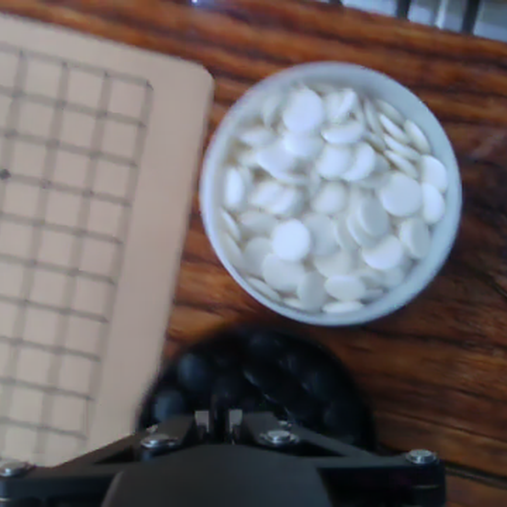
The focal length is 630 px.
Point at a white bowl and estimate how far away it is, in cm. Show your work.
Position in the image: (330, 72)
Opposite edges: (238, 101), (424, 287)
Size in the image = √((424 − 238)² + (287 − 101)²) = 263 px
Real size ≈ 13.2 cm
Distance from the camera = focal length × real size ÷ size in the image = 630 × 13.2 ÷ 263 = 31.6 cm
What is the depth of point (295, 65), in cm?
36.2
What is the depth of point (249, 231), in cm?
32.5
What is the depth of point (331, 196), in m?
0.325
